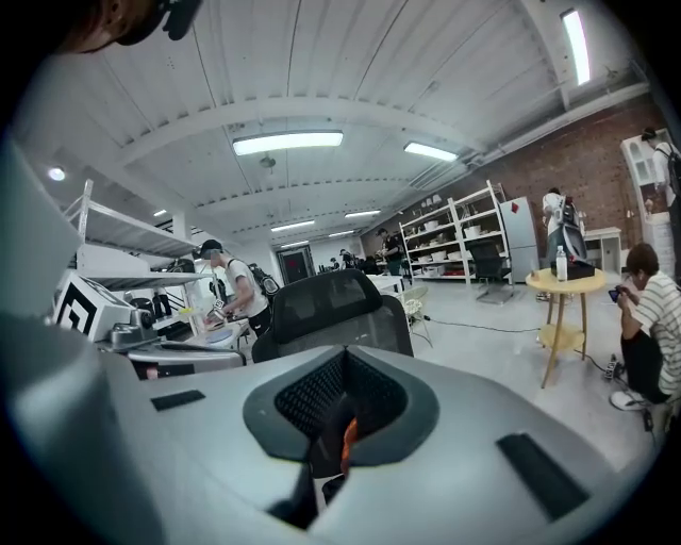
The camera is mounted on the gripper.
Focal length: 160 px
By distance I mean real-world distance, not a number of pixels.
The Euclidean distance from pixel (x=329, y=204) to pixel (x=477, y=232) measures three hundred eighty-seven centimetres.
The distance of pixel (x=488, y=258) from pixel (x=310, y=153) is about three hundred twenty-six centimetres.
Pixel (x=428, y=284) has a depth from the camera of four hundred seventeen centimetres.
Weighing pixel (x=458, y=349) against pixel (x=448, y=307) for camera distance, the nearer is pixel (x=458, y=349).
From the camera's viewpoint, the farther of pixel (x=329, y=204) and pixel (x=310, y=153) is pixel (x=329, y=204).
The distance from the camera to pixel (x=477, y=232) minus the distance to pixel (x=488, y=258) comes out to eighty centimetres.
